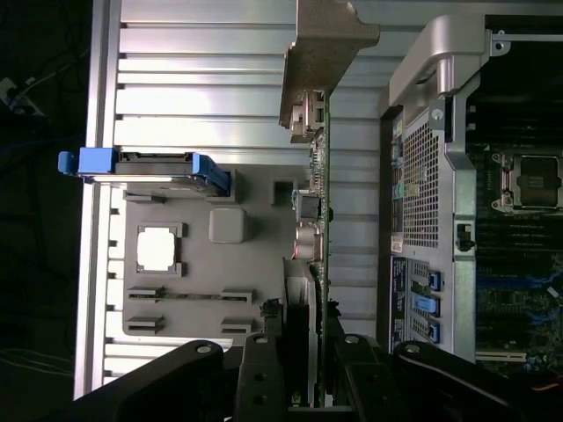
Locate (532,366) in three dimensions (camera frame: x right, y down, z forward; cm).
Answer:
(28.4, 17.0, 38.6)

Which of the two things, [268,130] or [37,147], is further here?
[37,147]

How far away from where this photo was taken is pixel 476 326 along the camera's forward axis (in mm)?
392

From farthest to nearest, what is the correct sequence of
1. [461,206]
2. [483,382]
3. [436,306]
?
[436,306], [461,206], [483,382]

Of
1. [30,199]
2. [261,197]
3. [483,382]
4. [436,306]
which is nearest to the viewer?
[483,382]

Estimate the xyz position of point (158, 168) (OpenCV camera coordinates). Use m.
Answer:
(-0.097, -0.037, 0.275)

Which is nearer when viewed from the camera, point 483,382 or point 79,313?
point 483,382

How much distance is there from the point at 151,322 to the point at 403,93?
1.191 ft

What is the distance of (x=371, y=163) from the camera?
421 millimetres

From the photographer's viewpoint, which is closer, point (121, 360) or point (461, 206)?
point (461, 206)

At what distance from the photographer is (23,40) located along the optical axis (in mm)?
1334

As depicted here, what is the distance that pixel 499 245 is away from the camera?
39.4 cm

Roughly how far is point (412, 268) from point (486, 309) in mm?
99

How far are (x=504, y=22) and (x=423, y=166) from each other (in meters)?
0.122

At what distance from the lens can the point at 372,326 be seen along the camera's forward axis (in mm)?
412

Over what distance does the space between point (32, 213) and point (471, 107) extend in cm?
146.3

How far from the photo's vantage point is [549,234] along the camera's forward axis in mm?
392

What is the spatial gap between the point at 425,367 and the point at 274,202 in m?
0.295

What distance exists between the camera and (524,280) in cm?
39.2

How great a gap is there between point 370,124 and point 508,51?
176 millimetres

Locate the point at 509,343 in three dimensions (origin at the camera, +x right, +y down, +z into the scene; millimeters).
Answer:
(261, 146, 390)

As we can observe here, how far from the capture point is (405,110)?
36.7 centimetres

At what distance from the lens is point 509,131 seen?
0.399m
